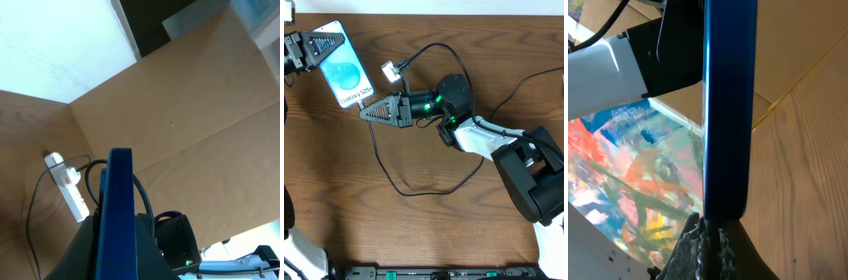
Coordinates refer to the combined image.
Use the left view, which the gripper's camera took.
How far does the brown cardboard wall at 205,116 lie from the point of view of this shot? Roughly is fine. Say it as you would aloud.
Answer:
One hundred two centimetres
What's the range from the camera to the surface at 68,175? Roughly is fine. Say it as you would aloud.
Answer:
Sixty-six centimetres
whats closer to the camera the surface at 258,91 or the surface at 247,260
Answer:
The surface at 247,260
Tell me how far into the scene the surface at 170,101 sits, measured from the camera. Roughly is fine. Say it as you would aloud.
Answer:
One hundred three centimetres
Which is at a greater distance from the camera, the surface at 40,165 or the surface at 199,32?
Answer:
The surface at 199,32
